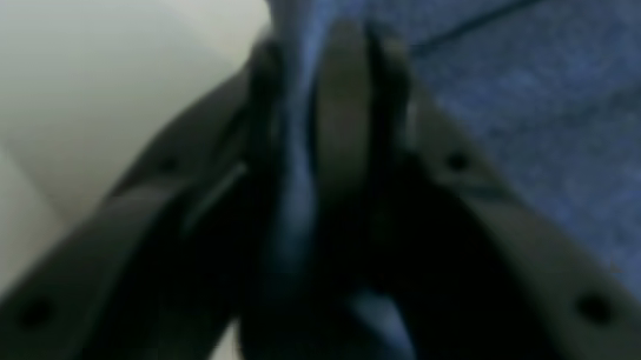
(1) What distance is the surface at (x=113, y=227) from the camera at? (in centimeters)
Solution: 7.4 centimeters
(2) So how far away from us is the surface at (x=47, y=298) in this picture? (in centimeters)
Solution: 6.6 centimeters
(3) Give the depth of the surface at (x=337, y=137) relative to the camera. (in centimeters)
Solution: 9.6 centimeters
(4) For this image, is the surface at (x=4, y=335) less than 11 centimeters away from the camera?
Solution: yes
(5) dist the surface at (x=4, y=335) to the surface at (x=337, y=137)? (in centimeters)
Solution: 5.1 centimeters
